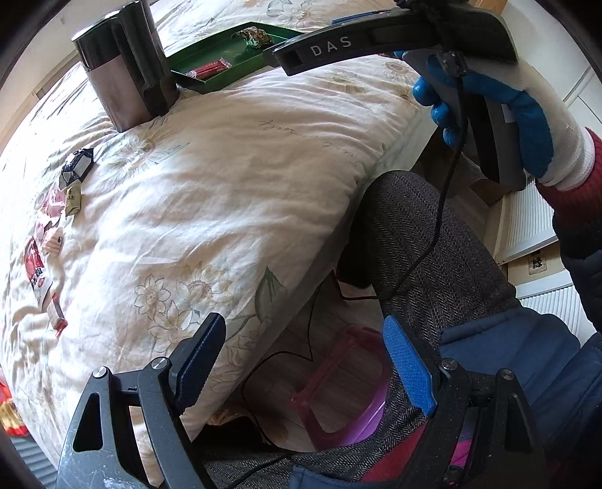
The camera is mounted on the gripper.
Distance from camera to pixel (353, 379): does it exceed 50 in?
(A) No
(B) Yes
A
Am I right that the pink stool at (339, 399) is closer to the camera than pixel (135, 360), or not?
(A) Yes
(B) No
B
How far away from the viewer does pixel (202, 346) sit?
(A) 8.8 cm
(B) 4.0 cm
A
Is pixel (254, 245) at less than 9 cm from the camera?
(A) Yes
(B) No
B
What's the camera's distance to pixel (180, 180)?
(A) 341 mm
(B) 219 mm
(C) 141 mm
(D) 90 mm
B
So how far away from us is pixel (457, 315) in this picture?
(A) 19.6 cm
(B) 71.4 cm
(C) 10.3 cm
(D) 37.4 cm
A
